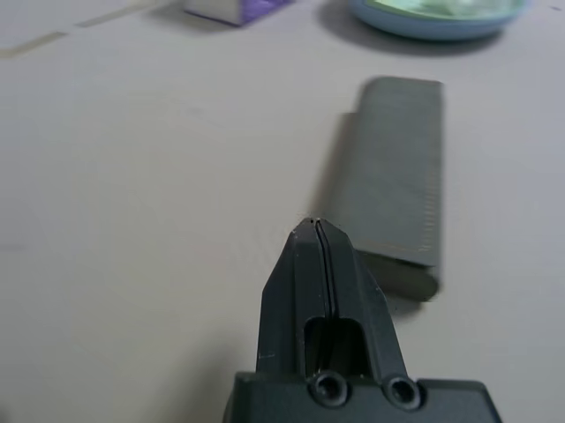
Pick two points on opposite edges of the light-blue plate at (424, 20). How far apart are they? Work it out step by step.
Actual size ≈ 15.1 cm
Edge pixels: (363, 20), (512, 20)
Apparent size = 512 − 363 = 149 px
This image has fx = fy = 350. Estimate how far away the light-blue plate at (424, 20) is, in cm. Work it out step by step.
Distance = focal length × actual size / apparent size = 350 × 15.1 / 149 = 35.5 cm
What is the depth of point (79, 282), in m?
0.179
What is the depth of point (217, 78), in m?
0.316
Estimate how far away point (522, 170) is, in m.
0.244
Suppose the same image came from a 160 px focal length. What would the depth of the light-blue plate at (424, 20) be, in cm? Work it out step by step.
Distance = focal length × actual size / apparent size = 160 × 15.1 / 149 = 16.2 cm
